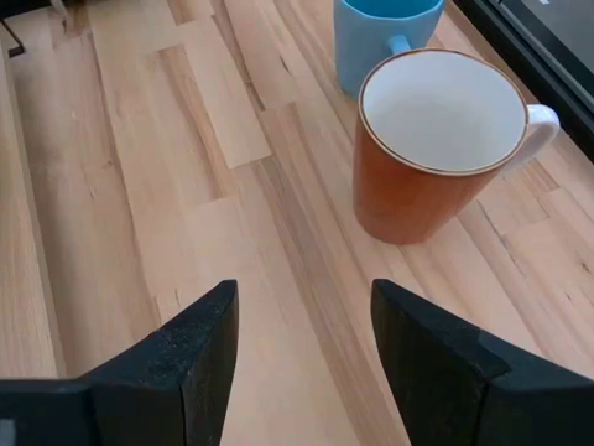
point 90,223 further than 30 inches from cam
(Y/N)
N

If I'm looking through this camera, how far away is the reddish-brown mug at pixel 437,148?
8.9 inches

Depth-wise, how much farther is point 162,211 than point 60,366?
3.5 inches

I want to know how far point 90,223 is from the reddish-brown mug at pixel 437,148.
11.2 inches

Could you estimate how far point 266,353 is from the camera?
11.5 inches

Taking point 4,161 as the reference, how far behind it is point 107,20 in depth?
5.3 inches

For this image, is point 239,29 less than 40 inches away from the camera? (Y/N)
Y

